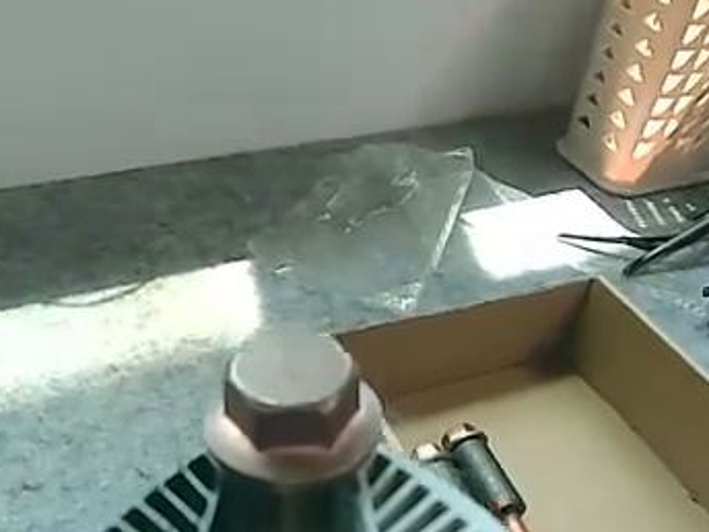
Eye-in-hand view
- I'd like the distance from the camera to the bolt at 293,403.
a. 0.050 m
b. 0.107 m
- b. 0.107 m
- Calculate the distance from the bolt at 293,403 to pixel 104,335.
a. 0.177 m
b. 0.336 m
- b. 0.336 m
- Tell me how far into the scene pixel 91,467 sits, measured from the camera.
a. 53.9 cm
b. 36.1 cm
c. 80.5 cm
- b. 36.1 cm
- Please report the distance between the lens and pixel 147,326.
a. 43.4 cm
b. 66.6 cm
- a. 43.4 cm
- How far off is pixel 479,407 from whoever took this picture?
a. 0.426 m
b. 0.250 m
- a. 0.426 m
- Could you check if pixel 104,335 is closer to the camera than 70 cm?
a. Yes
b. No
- a. Yes
